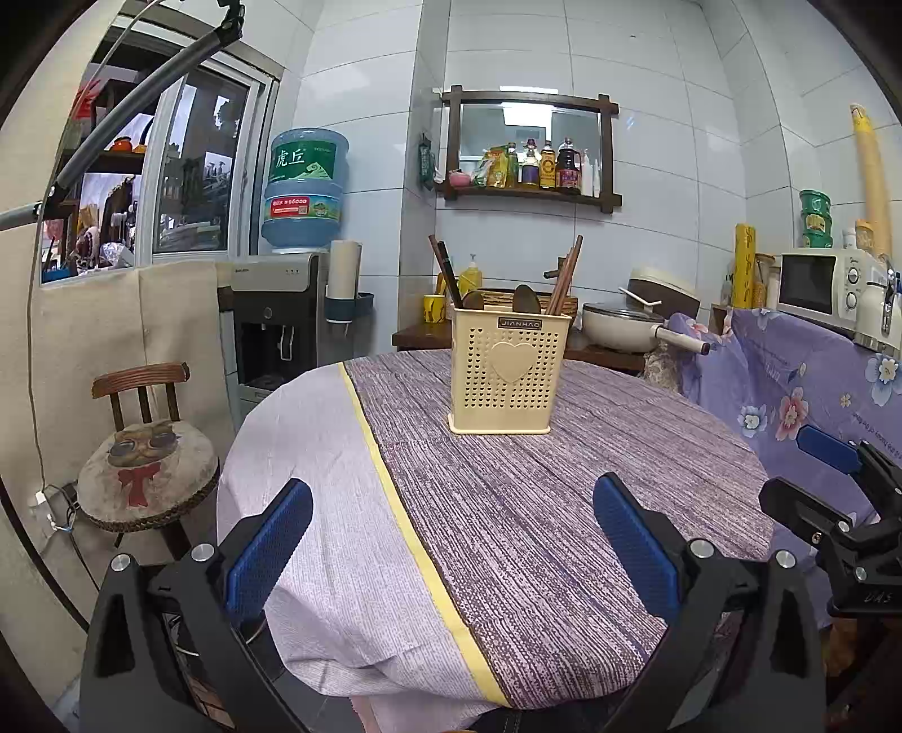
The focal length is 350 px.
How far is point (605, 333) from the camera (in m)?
0.967
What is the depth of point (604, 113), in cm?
105.2
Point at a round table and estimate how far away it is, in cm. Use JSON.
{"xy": [564, 535], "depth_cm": 25.4}
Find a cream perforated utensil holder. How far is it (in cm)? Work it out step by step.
Location: (507, 371)
Edge pixels: (452, 371), (558, 375)
Span in the image = sqrt((558 - 452)^2 + (375 - 371)^2) = 106 px
Real span: about 13.3 cm
Distance = focal length * real span / span in the image = 350 * 13.3 / 106 = 43.9 cm
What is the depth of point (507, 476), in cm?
34.2
